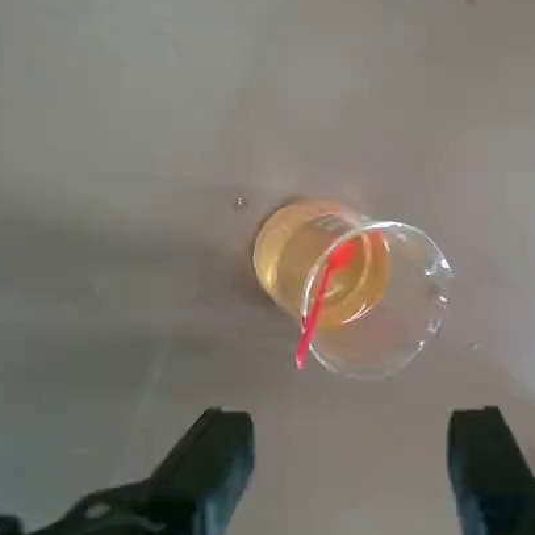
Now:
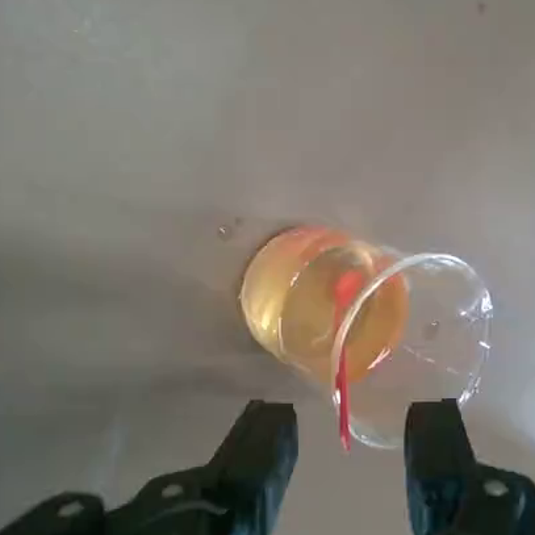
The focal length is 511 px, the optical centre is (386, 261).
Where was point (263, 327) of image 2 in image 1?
[269, 286]
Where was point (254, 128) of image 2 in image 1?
[261, 118]
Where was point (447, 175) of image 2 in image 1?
[440, 154]
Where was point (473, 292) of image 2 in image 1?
[432, 255]
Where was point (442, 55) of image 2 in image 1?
[432, 46]
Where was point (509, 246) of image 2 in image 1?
[505, 218]
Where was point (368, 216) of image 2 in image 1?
[365, 191]
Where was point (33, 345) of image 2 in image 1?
[93, 292]
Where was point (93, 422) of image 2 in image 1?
[139, 354]
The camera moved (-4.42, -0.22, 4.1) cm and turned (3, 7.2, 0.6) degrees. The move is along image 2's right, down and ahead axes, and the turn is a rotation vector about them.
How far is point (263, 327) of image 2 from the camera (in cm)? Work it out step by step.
In image 1: (269, 286)
Lens distortion: small
Corrected for the turn = (269, 286) rotated by (-3, -7.2, -0.6) degrees = (199, 316)
Parallax in x = 199 - 263 = -64 px
Pixels from centre = 199 - 386 = -187 px
Depth = (focal length · move right - pixels from centre · move ahead) / parallax = (511 · (-4.42) - (-187) · 4.1) / (-64) = (-2258.62 - (-766.7)) / (-64) = -1491.92 / (-64) = 23.3 cm
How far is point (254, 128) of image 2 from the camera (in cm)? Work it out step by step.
In image 1: (261, 118)
Lens distortion: small
Corrected for the turn = (261, 118) rotated by (-3, -7.2, -0.6) degrees = (191, 143)
Parallax in x = 191 - 254 = -63 px
Pixels from centre = 191 - 386 = -195 px
Depth = (focal length · move right - pixels from centre · move ahead) / parallax = (511 · (-4.42) - (-195) · 4.1) / (-63) = (-2258.62 - (-799.5)) / (-63) = -1459.12 / (-63) = 23.2 cm
